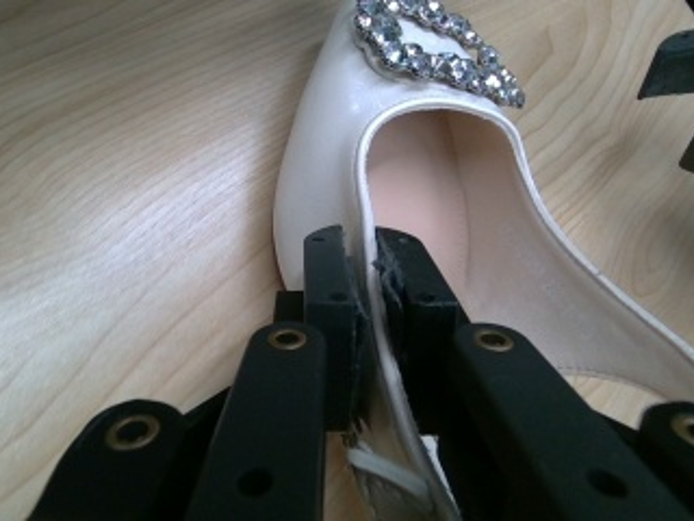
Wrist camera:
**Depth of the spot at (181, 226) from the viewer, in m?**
I'd estimate 0.133 metres.

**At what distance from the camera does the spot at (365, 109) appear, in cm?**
10.8 centimetres, roughly.

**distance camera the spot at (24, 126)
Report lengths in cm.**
Approximately 11.9 centimetres.

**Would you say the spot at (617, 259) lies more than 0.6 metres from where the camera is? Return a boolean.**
false

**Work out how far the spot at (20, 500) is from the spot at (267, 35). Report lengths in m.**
Best guess: 0.158 metres.

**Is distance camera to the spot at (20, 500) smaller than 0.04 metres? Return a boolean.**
false

